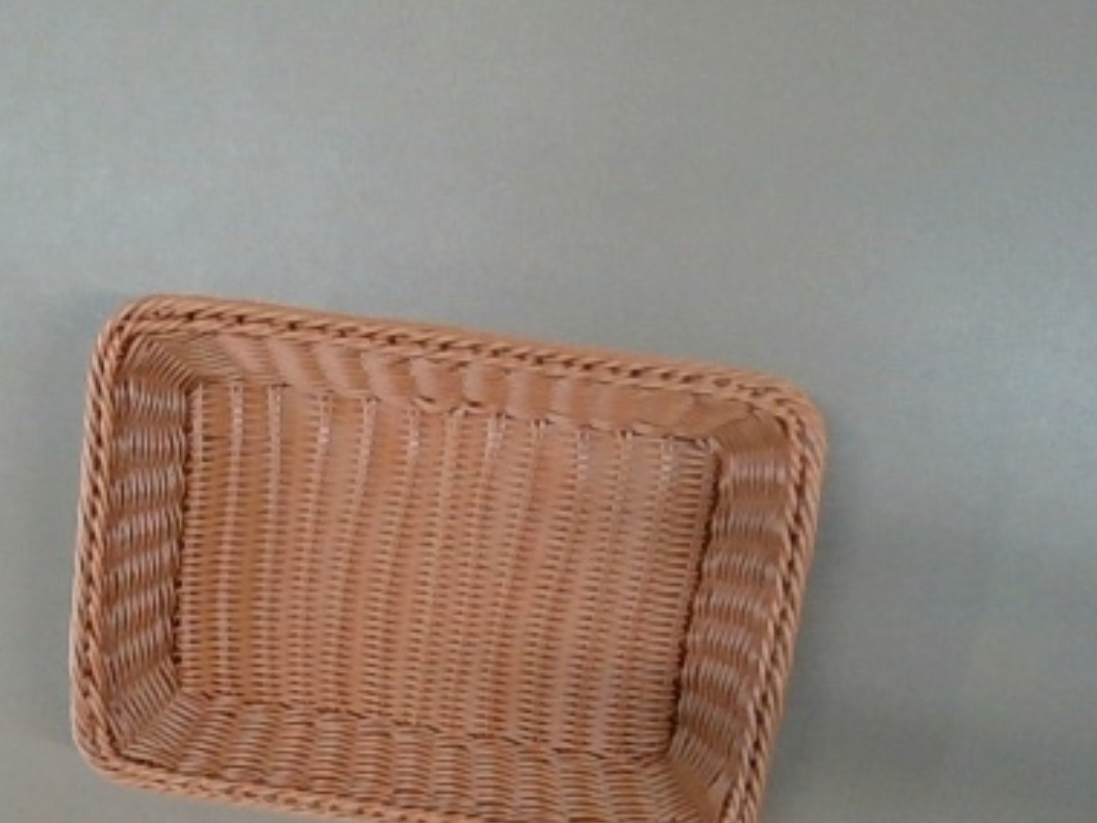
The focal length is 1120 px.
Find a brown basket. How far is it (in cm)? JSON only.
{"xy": [431, 578], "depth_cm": 59.4}
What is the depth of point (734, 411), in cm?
52.5
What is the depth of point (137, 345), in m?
0.534
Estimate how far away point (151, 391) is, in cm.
55.6
